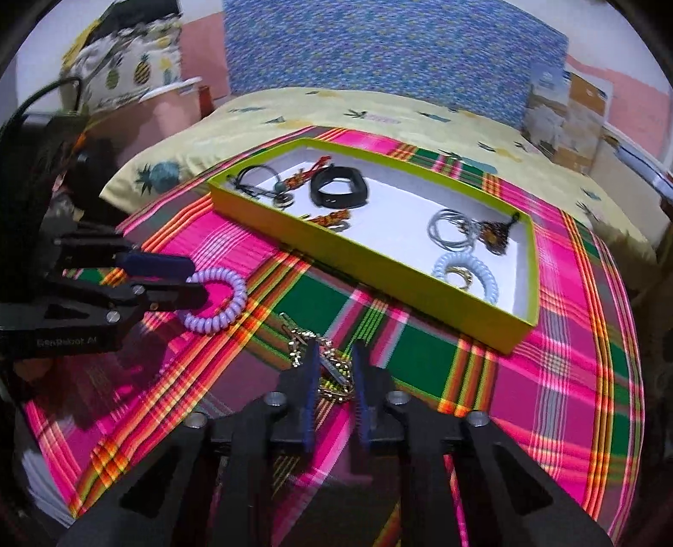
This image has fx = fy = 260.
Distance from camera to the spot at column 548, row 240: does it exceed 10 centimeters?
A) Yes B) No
A
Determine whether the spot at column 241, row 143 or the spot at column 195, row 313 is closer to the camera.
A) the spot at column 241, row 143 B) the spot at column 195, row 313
B
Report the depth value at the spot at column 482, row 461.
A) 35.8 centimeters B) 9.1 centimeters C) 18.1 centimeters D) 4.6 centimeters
D
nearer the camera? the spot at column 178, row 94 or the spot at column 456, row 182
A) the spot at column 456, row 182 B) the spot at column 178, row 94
A
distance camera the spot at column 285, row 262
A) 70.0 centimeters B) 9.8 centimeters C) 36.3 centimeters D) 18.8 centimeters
D
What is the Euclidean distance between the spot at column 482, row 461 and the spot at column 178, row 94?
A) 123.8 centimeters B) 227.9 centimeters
A
